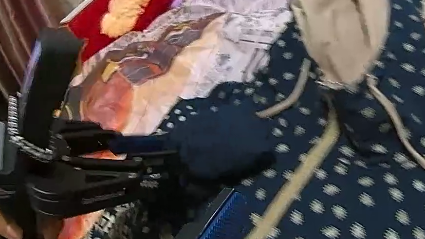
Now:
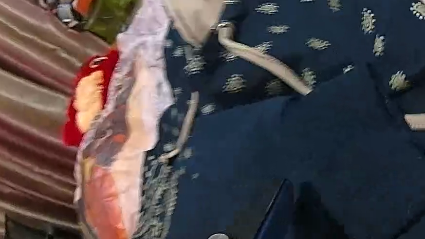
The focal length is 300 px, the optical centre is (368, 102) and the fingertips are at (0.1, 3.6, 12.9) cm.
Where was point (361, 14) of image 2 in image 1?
out of view
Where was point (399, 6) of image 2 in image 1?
out of view
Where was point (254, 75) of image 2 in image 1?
[380, 115]
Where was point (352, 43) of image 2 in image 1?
out of view
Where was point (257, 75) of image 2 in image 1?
[382, 116]
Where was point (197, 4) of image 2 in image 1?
[330, 38]
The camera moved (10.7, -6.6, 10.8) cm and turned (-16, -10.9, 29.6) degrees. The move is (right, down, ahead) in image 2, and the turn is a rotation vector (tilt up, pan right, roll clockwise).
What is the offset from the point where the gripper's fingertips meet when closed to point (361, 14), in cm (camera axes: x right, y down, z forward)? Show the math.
In image 1: out of view, so can't triangulate
Depth by eye ≈ 14.4 cm
Right of the camera = (x - centre x) · depth / focal length = (361 - 368) · 14.4 / 300 = -0.3 cm
Down from the camera = (y - centre y) · depth / focal length = (14 - 102) · 14.4 / 300 = -4.2 cm
From the fingertips = (right, down, depth) - fingertips = (-0.3, -4.2, 14.4) - (0.1, 3.6, 12.9) = (-0.4, -7.8, 1.5) cm
Between the fingers? no
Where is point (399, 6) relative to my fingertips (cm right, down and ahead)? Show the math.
In image 1: out of view, so can't triangulate
Depth by eye ≈ 13.5 cm
Right of the camera ≈ 1.5 cm
Down from the camera ≈ -4.5 cm
From the fingertips = (right, down, depth) - fingertips = (1.5, -4.5, 13.5) - (0.1, 3.6, 12.9) = (1.4, -8.1, 0.6) cm
Between the fingers? no
